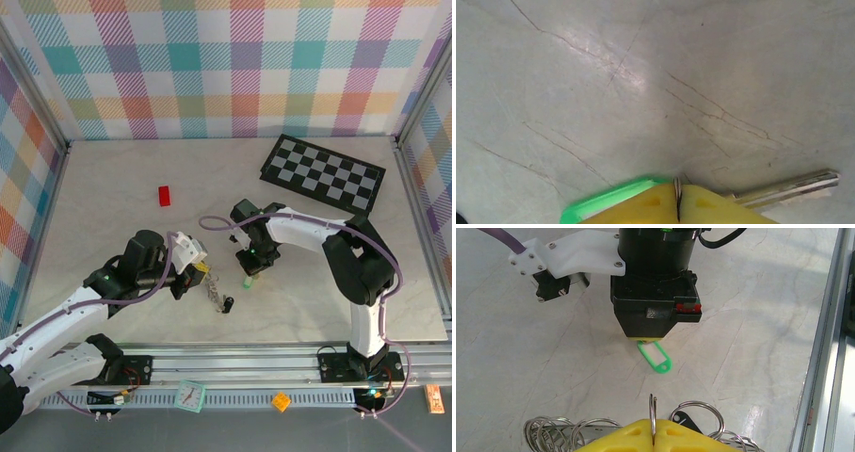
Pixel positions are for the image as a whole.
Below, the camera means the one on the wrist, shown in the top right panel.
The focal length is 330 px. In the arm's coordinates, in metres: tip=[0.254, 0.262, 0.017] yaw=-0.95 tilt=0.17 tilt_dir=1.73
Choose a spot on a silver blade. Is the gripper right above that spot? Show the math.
Silver blade: pixel (789, 189)
Spot straight below the gripper: (681, 189)
Gap right in the picture ≈ 0.031 m
Gap up in the picture ≈ 0.005 m
Picture right, in the arm's axes = (cos(yaw), sin(yaw)) = (cos(-0.95), sin(-0.95)) = (0.582, -0.813)
Picture up, in the arm's axes = (-sin(yaw), cos(yaw)) = (0.813, 0.582)
Move = gap right × picture right + gap up × picture up = 0.031 × (0.582, -0.813) + 0.005 × (0.813, 0.582) = (0.022, -0.022) m
New position = tip + move = (0.254, 0.262) + (0.022, -0.022) = (0.276, 0.240) m
Length of the move = √(0.022² + (-0.022)²) = 0.031 m
Lined up (within 0.02 m)? 0.031 ≥ 0.02, so no
